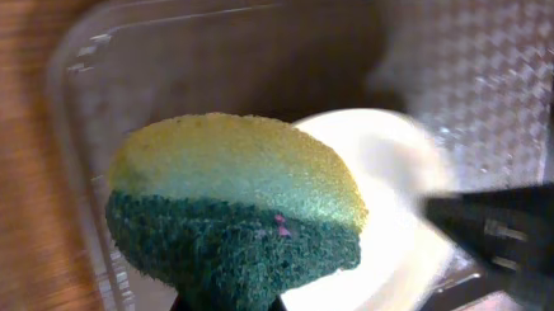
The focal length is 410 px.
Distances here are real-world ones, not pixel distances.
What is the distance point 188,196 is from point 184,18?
0.183m

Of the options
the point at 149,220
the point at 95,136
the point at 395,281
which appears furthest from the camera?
the point at 395,281

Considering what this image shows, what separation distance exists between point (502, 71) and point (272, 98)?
0.209m

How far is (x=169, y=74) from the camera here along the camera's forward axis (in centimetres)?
23.8

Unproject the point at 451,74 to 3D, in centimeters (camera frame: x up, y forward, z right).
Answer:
(6.4, 33.4, 13.5)

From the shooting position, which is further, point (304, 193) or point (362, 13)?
point (362, 13)

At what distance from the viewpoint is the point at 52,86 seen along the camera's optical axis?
0.690 ft

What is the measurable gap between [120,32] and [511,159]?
0.353m

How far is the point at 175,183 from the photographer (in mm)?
76

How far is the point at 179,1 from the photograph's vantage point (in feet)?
0.730

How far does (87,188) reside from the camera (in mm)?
237

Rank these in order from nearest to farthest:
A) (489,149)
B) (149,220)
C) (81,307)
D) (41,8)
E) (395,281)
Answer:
(149,220)
(41,8)
(81,307)
(395,281)
(489,149)

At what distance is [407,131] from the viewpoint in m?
0.298

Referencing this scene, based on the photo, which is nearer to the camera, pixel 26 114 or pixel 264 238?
pixel 264 238

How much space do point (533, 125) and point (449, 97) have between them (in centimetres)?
11.0

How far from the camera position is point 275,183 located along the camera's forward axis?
78mm

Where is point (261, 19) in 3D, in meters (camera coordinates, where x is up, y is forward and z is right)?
(0.085, 0.254, -0.010)

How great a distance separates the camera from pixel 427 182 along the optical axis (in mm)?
321

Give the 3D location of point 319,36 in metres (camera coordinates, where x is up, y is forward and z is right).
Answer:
(0.079, 0.275, 0.028)

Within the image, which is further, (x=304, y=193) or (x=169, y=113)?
(x=169, y=113)

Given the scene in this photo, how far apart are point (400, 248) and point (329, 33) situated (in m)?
0.182

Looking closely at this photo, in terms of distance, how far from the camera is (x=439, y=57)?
12.75 inches

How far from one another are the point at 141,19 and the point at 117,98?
1.85 inches
